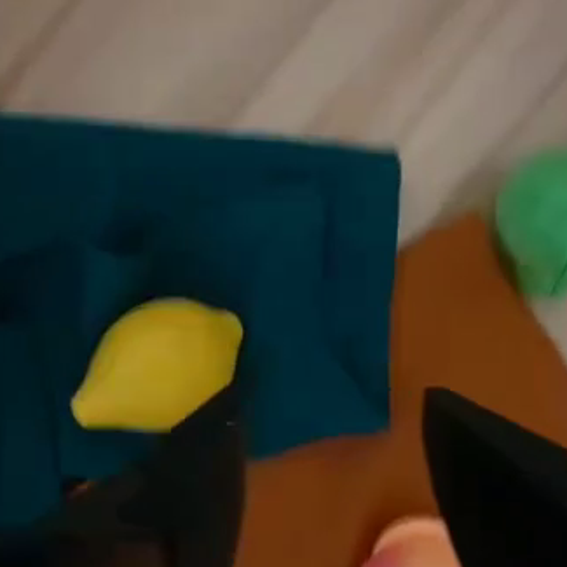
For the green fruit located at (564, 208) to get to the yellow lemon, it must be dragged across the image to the left.
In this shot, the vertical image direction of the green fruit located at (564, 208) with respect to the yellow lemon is up.
